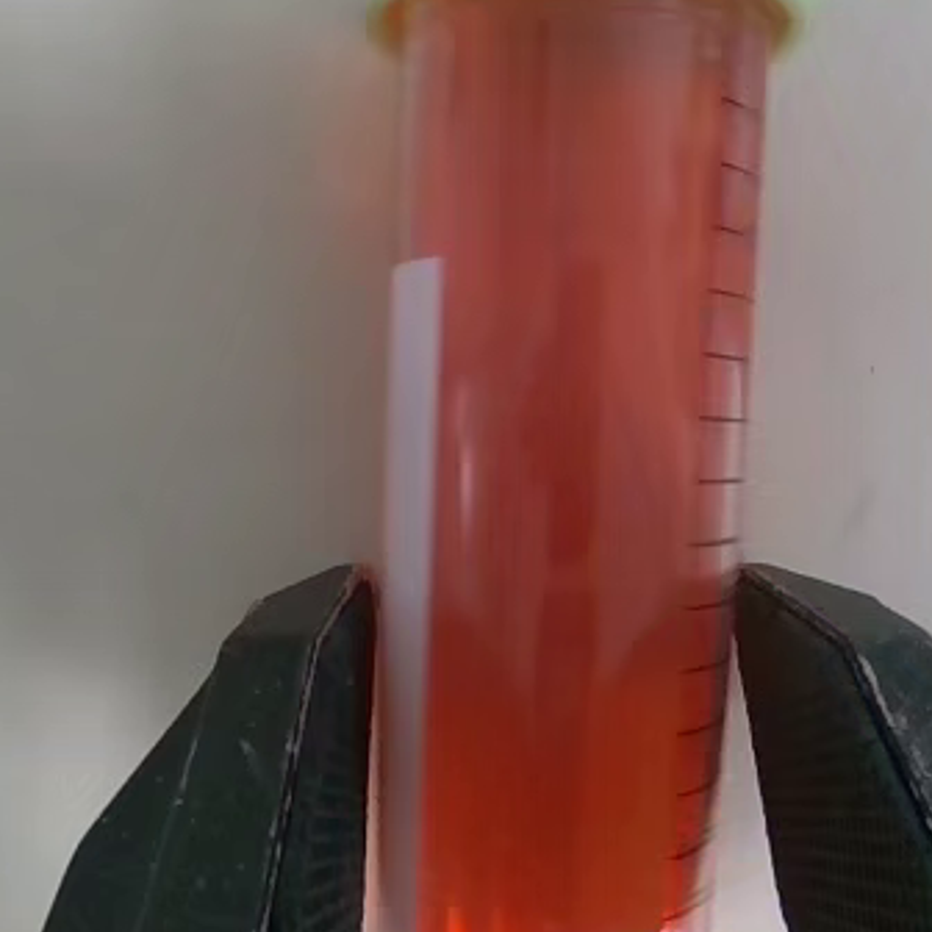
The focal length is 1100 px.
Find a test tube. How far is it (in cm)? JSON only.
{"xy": [586, 1], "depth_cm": 7.9}
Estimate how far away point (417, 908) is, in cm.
9.6
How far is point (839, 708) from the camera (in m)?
0.076
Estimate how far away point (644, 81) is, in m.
0.081
